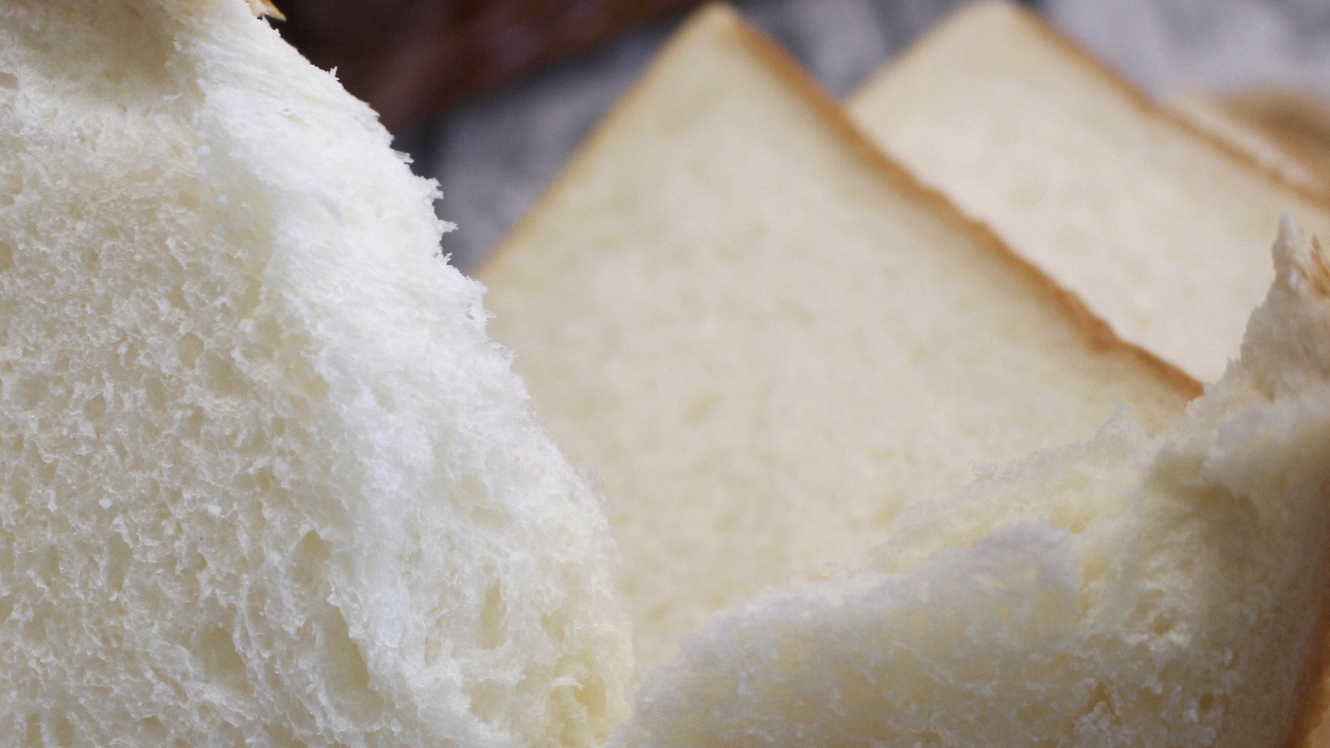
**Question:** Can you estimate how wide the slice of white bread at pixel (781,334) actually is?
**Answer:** Best guess: 9.5 centimeters.

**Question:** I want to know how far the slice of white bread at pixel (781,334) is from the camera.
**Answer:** Somewhere near 26.8 centimeters.

